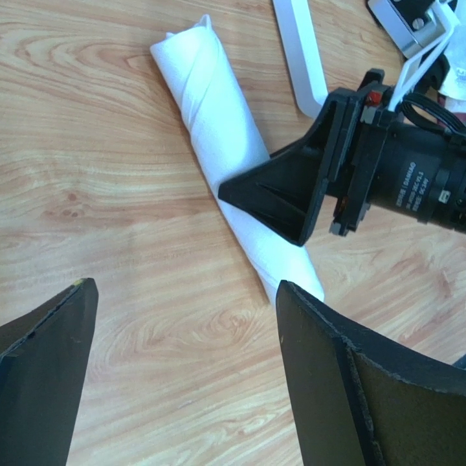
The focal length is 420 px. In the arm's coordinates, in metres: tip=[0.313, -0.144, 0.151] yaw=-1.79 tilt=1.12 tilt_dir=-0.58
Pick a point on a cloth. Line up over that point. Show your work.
Cloth: pixel (189, 55)
Spot straight below the gripper: (56, 290)
Offset right in the picture ≈ 0.075 m
Offset up in the picture ≈ 0.164 m
Picture right, in the arm's axes = (cos(yaw), sin(yaw)) = (cos(-1.79), sin(-1.79)) = (-0.217, -0.976)
Picture up, in the arm's axes = (-sin(yaw), cos(yaw)) = (0.976, -0.217)
Move = offset right · picture right + offset up · picture up = 0.075 · (-0.217, -0.976) + 0.164 · (0.976, -0.217) = (0.144, -0.109) m
Goal = tip + move = (0.313, -0.144) + (0.144, -0.109) = (0.457, -0.253) m
Distance to move = √(0.144² + (-0.109)²) = 0.181 m
Already lined up (within 0.02 m)? 0.181 ≥ 0.02, so no
